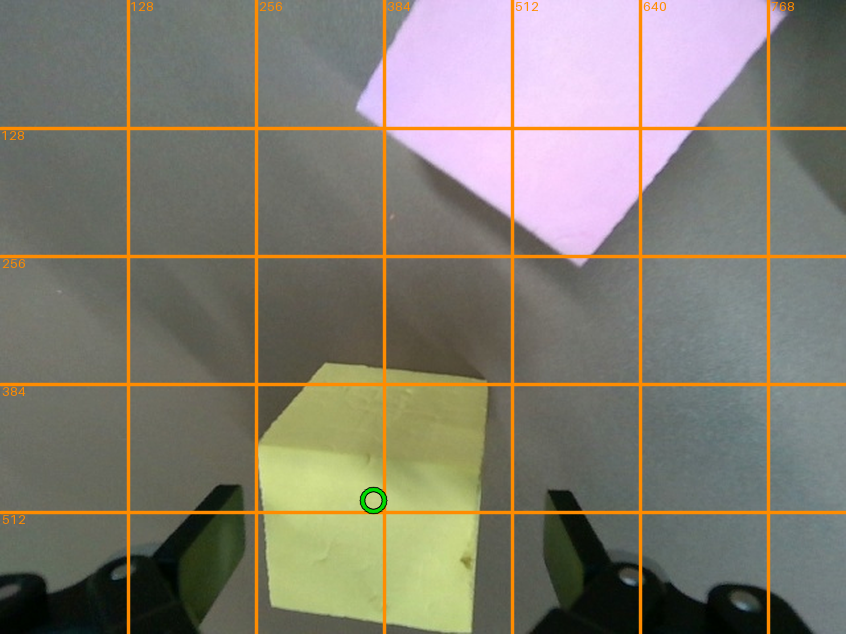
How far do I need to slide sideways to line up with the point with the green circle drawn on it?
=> Left: 4 millimeters
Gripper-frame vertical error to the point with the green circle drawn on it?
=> Up: 15 millimeters
